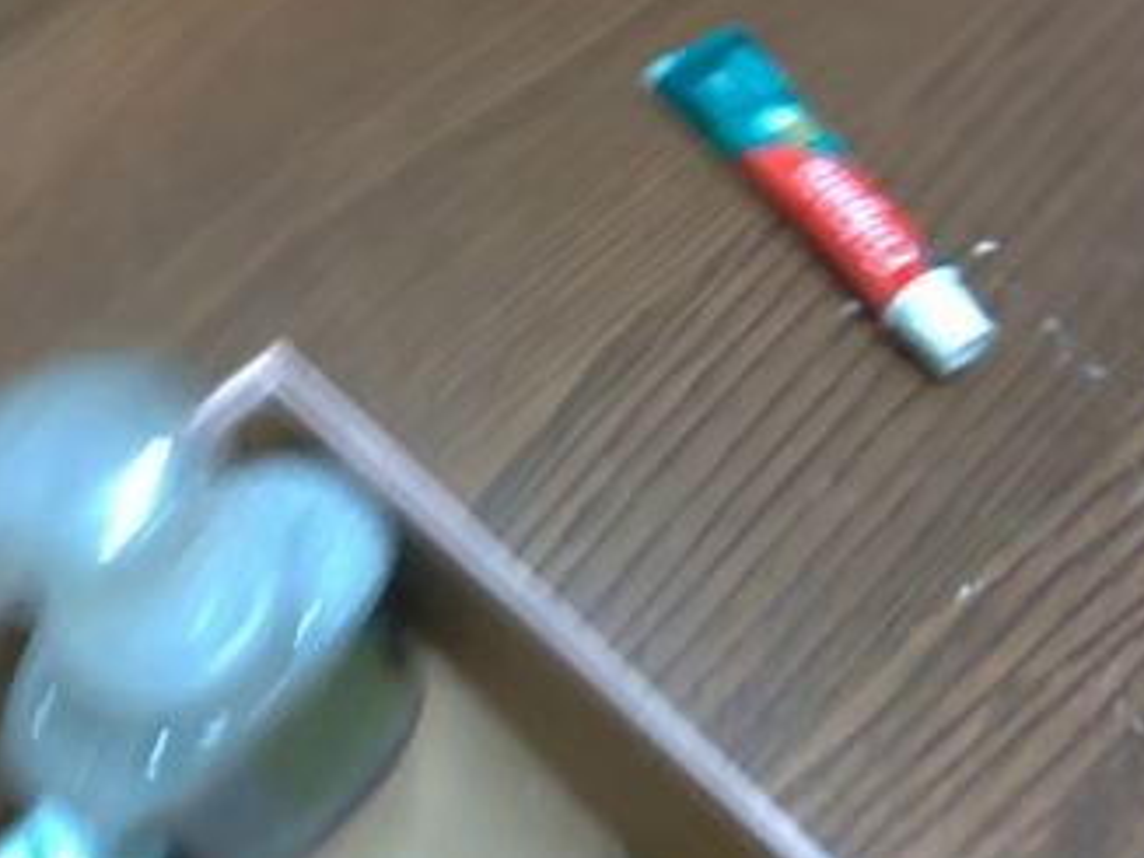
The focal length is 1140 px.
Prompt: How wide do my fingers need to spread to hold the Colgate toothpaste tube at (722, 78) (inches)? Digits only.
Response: 1.0

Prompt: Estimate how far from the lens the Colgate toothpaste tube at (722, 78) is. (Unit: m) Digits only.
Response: 0.369

